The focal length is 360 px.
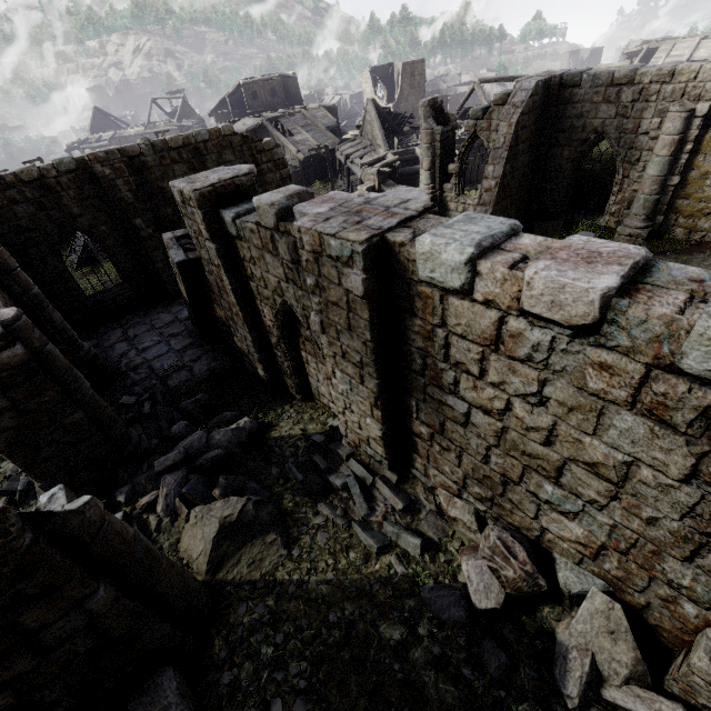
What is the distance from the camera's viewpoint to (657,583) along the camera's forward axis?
3.58 metres

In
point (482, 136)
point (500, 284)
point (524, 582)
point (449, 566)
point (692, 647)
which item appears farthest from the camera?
point (482, 136)

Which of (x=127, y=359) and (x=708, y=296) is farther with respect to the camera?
(x=127, y=359)

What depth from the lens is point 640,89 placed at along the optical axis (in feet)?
39.1

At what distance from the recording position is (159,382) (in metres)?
12.0

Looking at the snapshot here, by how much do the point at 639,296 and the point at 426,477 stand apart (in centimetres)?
459

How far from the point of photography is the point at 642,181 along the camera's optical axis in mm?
12766

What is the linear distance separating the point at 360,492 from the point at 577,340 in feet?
15.2

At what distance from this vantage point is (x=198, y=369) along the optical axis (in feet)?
40.2

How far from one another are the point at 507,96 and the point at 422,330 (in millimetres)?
15942

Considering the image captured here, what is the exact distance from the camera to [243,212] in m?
6.75

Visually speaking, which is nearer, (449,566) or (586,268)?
(586,268)

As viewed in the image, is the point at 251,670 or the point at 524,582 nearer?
the point at 524,582

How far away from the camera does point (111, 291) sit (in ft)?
50.7

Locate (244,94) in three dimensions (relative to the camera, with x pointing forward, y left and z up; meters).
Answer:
(43.44, 13.51, 31.83)

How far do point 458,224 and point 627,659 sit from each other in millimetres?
4924

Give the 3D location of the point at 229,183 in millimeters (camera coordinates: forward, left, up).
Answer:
(7008, 2486, 3383)

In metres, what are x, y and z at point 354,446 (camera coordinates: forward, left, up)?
(7.10, 0.01, -1.81)

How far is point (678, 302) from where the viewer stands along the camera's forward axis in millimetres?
2375

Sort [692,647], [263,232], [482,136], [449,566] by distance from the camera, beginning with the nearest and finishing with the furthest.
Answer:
1. [692,647]
2. [449,566]
3. [263,232]
4. [482,136]

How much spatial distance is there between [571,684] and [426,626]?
1663mm

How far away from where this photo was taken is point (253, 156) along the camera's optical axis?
1700 cm

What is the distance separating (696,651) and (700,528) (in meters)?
1.45
